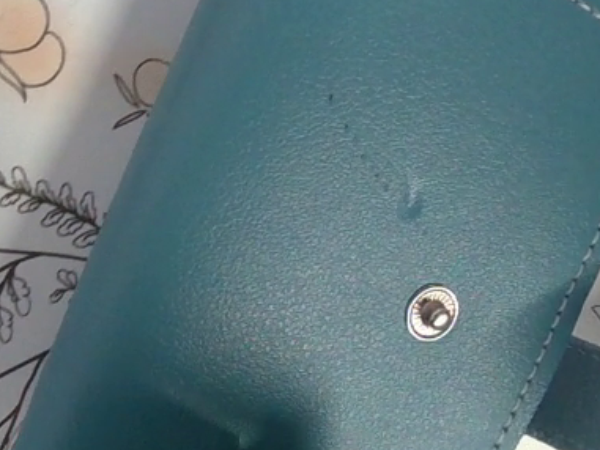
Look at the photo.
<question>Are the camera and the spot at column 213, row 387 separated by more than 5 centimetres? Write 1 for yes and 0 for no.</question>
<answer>1</answer>
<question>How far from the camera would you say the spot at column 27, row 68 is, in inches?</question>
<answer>Somewhere near 3.5 inches.</answer>
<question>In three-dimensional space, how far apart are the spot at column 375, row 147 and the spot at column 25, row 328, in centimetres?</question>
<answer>Estimated: 5.4 centimetres.</answer>
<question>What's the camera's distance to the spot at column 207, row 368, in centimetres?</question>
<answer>It's about 8.8 centimetres away.</answer>
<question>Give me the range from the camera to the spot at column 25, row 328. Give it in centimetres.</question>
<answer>9.3 centimetres.</answer>
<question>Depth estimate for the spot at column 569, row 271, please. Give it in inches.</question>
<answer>I'd estimate 4.1 inches.</answer>
